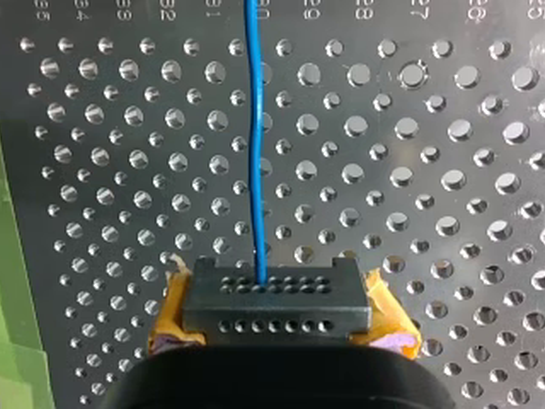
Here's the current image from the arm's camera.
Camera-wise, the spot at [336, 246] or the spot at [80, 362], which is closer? the spot at [336, 246]
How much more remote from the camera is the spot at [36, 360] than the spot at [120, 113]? ~67 mm
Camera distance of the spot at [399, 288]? ~231 mm
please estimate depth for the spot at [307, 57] ~207 mm
